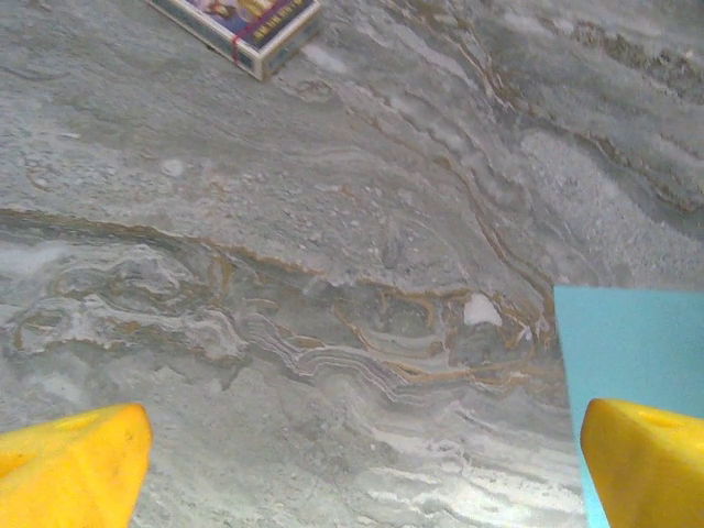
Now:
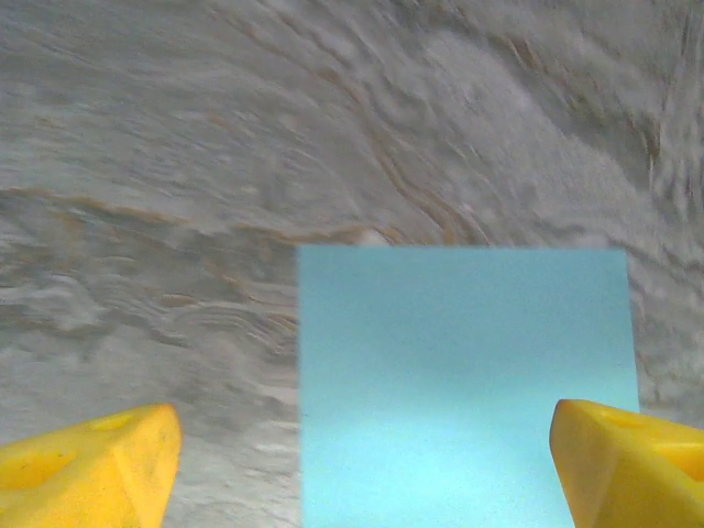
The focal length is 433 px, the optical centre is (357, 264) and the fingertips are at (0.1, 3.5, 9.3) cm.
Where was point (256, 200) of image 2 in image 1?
[378, 260]
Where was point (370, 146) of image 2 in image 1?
[476, 221]
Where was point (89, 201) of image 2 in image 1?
[242, 251]
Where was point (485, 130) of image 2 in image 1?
[578, 212]
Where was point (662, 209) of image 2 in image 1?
out of view
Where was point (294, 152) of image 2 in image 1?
[411, 221]
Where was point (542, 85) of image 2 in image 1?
[627, 176]
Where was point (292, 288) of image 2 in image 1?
[406, 339]
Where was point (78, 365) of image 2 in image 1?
[218, 392]
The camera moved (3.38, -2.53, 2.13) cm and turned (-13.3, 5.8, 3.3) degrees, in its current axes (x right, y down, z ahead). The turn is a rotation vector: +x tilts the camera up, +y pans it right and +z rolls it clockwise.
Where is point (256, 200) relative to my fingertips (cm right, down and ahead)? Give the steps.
In image 1: (378, 260)
Lens distortion: small
With the camera's turn undone = (378, 260) rotated by (13.3, -5.8, -3.3) degrees = (331, 157)
Parallax in x = 331 − 256 = 75 px
Pixels from centre = 331 − 357 = -26 px
Depth = (focal length × move right − pixels from centre × move ahead) ÷ parallax = (433 × 3.38 − (-26) × 2.13) ÷ 75 = (1463.54 − (-55.38)) ÷ 75 = 1518.92 ÷ 75 = 20.3 cm
Right of the camera = (x − centre x) × depth ÷ focal length = (256 − 357) × 20.3 ÷ 433 = -4.7 cm
Down from the camera = (y − centre y) × depth ÷ focal length = (200 − 264) × 20.3 ÷ 433 = -3.0 cm
From the fingertips = (right, down, depth) − fingertips = (-4.7, -3.0, 20.3) − (0.1, 3.5, 9.3) = (-4.8, -6.5, 11.0) cm
Would closing now pinch that exact spot? no
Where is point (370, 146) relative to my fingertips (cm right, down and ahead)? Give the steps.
In image 1: (476, 221)
Lens distortion: small
With the camera's turn undone = (476, 221) rotated by (13.3, -5.8, -3.3) degrees = (429, 111)
Parallax in x = 429 − 370 = 59 px
Pixels from centre = 429 − 357 = 72 px
Depth = (focal length × move right − pixels from centre × move ahead) ÷ parallax = (433 × 3.38 − 72 × 2.13) ÷ 59 = (1463.54 − 153.36) ÷ 59 = 1310.18 ÷ 59 = 22.2 cm
Right of the camera = (x − centre x) × depth ÷ focal length = (370 − 357) × 22.2 ÷ 433 = 0.7 cm
Down from the camera = (y − centre y) × depth ÷ focal length = (146 − 264) × 22.2 ÷ 433 = -6.0 cm
From the fingertips = (right, down, depth) − fingertips = (0.7, -6.0, 22.2) − (0.1, 3.5, 9.3) = (0.6, -9.5, 12.9) cm
Would closing now pinch that exact spot? no
